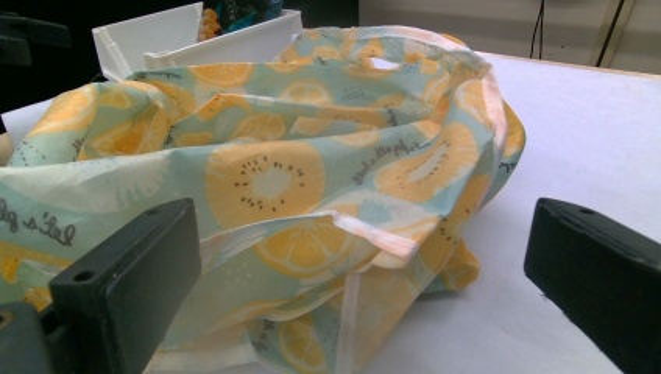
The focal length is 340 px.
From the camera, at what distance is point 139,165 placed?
0.12 metres

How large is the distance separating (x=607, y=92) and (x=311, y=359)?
0.38m

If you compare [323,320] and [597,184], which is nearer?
[323,320]

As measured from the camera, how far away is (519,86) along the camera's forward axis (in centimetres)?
36.9

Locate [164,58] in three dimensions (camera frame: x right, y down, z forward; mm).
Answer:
(-166, -129, 338)

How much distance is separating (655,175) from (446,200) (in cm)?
21.3

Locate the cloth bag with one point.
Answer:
[298,178]

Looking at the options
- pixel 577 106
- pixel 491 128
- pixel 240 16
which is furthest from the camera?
pixel 240 16

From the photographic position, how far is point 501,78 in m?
0.39

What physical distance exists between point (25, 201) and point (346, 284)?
0.12m

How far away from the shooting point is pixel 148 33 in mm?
563

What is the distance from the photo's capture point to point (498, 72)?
1.323ft

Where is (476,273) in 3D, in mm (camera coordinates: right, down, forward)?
(79, 47, 182)

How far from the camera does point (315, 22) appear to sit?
1.29 m

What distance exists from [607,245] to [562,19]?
153.4 centimetres

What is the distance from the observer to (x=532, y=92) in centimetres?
35.4

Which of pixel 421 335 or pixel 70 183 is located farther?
pixel 421 335

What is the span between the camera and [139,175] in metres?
0.11
